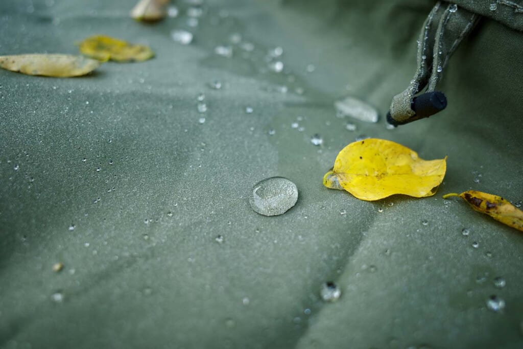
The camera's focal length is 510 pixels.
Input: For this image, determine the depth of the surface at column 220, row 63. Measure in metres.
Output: approximately 0.191 m
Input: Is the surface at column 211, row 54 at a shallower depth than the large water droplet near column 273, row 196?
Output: no
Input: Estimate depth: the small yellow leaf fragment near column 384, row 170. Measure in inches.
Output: approximately 5.8 in
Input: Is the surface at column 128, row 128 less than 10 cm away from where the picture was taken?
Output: no
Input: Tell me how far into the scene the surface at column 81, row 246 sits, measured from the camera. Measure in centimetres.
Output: approximately 12.7 cm
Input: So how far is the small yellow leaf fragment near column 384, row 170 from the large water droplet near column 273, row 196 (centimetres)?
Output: approximately 3.3 cm
